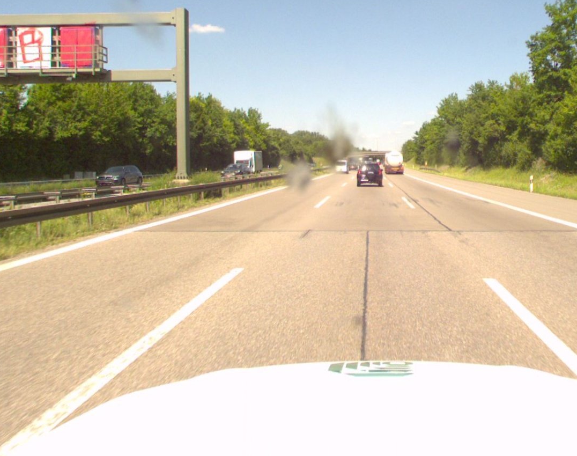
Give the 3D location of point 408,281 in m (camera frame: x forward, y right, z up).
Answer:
(6.50, 1.54, -0.66)

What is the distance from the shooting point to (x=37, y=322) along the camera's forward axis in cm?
555

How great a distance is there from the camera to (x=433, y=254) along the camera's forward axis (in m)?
8.36

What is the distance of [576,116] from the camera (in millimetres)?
31832

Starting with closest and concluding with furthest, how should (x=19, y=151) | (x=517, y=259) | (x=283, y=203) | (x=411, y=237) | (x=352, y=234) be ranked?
(x=517, y=259)
(x=411, y=237)
(x=352, y=234)
(x=283, y=203)
(x=19, y=151)

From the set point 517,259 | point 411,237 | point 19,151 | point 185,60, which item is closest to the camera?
point 517,259

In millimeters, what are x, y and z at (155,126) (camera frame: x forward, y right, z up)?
(68746, -16428, 13027)

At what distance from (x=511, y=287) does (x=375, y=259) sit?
97.6 inches

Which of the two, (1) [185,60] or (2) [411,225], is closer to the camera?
(2) [411,225]

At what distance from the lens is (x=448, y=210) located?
54.2ft

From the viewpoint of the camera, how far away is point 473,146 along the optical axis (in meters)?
66.3

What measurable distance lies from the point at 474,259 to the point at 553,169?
3333 cm

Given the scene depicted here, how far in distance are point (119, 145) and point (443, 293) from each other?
62814 mm

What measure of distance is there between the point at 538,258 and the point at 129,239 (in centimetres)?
768

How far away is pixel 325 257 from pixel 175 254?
8.49 feet

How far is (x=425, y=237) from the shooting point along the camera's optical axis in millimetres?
10412

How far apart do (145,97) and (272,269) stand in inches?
2599

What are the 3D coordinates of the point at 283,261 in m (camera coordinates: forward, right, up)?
(8.17, -0.02, -0.48)

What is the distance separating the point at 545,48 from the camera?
3796 centimetres

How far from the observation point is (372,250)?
9010 mm

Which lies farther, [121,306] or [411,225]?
[411,225]

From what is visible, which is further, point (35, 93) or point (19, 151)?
point (35, 93)

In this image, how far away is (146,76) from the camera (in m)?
23.1
